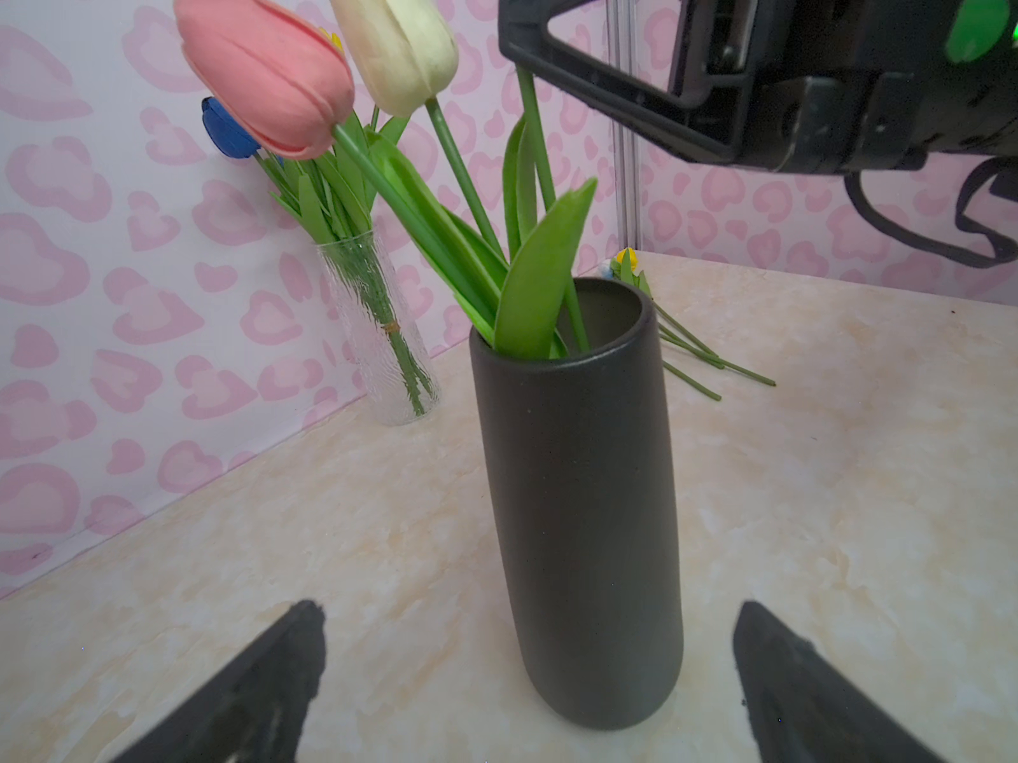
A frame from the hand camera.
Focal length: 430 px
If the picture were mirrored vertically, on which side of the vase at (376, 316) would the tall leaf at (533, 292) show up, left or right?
right

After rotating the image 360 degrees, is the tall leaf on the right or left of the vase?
right

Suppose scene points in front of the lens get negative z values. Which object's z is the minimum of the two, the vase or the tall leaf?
the vase

